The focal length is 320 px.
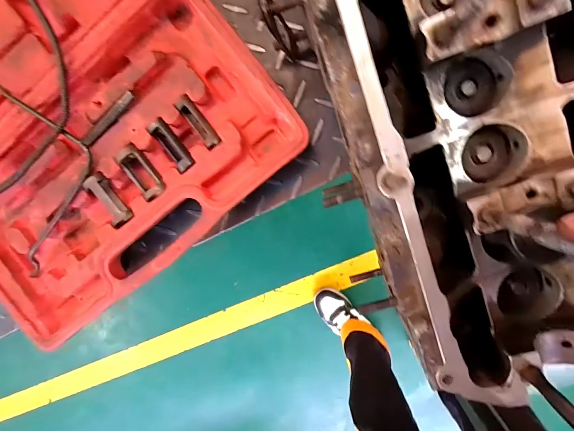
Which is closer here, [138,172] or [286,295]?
[138,172]

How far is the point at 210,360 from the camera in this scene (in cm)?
121.0

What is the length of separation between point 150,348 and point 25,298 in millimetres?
959

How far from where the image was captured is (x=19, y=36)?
293mm

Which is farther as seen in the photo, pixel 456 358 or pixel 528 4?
pixel 456 358

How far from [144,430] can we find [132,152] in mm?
1829

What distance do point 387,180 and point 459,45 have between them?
69mm

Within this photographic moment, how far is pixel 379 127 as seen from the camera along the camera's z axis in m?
0.16

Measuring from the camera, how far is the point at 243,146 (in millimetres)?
291

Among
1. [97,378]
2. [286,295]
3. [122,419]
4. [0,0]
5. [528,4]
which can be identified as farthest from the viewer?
[122,419]

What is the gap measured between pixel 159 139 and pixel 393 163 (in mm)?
216

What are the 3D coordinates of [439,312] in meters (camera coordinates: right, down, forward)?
(0.084, 0.053, 0.175)

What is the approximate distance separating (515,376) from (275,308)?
947 mm

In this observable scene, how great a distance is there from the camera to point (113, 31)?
0.27 metres

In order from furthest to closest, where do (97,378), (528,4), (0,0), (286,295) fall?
(97,378), (286,295), (0,0), (528,4)

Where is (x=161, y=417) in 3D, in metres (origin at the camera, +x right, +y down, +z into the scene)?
(-0.629, 1.005, 1.569)

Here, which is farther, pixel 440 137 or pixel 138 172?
pixel 138 172

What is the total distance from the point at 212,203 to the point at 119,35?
0.17 m

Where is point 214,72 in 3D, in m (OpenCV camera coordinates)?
(-0.067, -0.132, 0.291)

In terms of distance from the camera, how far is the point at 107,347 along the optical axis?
1184mm

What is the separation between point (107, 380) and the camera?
128.1 centimetres

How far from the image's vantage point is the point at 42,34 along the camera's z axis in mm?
297

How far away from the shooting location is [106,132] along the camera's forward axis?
284 millimetres
